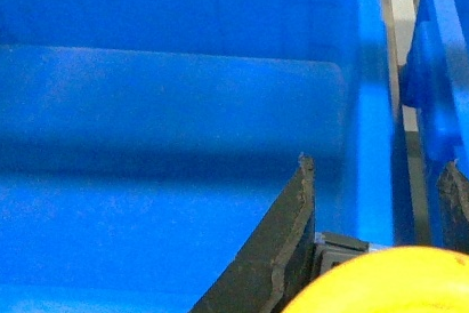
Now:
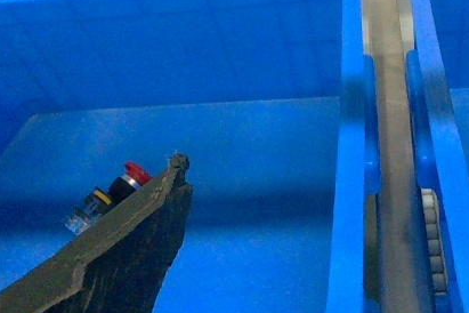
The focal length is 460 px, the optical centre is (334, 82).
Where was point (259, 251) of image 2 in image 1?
[238, 212]
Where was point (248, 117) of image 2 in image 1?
[230, 73]
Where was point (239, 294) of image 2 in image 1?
[215, 253]
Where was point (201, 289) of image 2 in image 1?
[174, 246]
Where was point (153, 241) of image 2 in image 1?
on the gripper
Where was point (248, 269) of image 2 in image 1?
[226, 228]
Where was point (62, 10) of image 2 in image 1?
out of view
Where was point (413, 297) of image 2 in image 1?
hidden
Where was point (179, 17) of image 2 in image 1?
out of view
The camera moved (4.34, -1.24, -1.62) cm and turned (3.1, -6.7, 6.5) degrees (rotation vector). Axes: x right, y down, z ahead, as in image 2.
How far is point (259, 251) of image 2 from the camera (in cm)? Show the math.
Match in image 1: (238, 212)
Lens distortion: small
Without the rotation = (238, 212) rotated by (-3.1, 6.7, -6.5) degrees = (308, 244)
Parallax in x = 308 - 259 = 49 px
Pixels from centre = 308 - 334 = -26 px
Depth = (focal length * move right - pixels from centre * move ahead) / parallax = (460 * 4.34 - (-26) * (-1.62)) / 49 = (1996.4 - 42.12) / 49 = 1954.28 / 49 = 39.9 cm
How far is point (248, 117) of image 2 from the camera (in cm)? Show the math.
Match in image 1: (230, 73)
Lens distortion: small
Without the rotation = (230, 73) rotated by (-3.1, 6.7, -6.5) degrees = (286, 106)
Parallax in x = 286 - 248 = 38 px
Pixels from centre = 286 - 334 = -48 px
Depth = (focal length * move right - pixels from centre * move ahead) / parallax = (460 * 4.34 - (-48) * (-1.62)) / 38 = (1996.4 - 77.76) / 38 = 1918.64 / 38 = 50.5 cm
